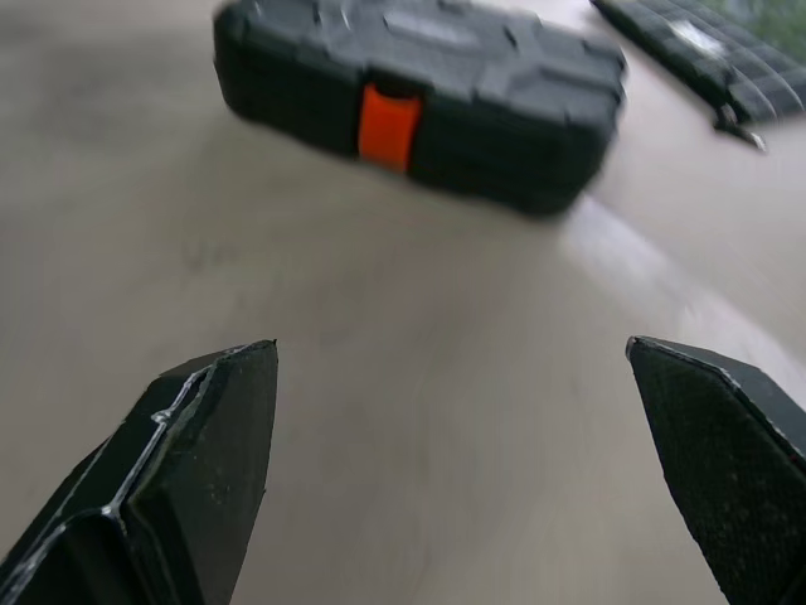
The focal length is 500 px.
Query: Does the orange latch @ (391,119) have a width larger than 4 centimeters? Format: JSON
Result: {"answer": false}
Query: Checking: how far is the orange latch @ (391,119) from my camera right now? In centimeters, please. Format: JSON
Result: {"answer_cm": 25.0}
